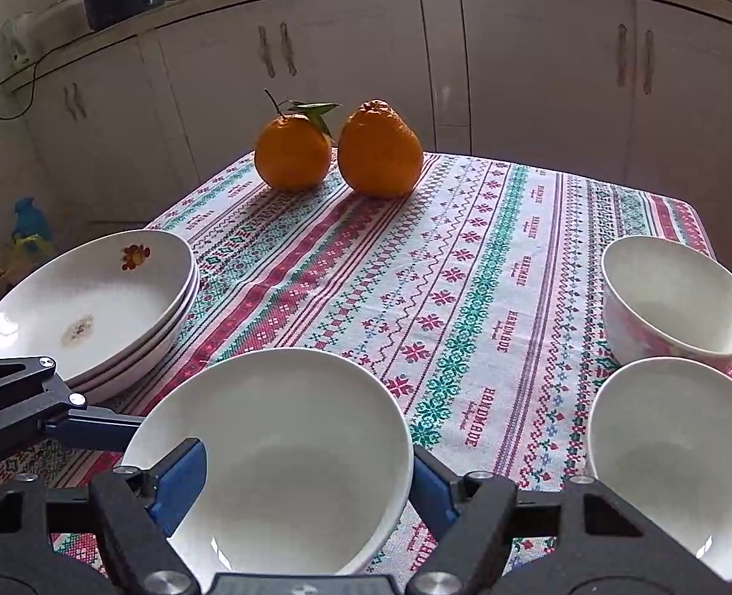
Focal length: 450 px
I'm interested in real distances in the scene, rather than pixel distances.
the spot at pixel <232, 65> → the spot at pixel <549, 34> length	795 millimetres
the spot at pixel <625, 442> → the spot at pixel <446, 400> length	100 millimetres
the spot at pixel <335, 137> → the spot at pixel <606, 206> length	849 millimetres
